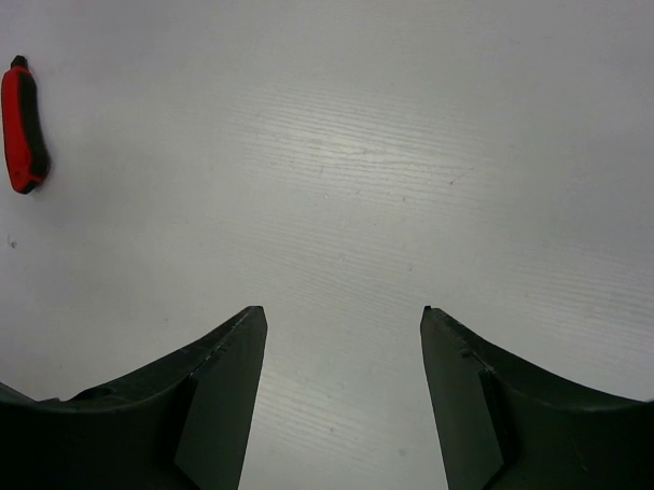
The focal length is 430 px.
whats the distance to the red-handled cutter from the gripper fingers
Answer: Approx. 42.5 centimetres
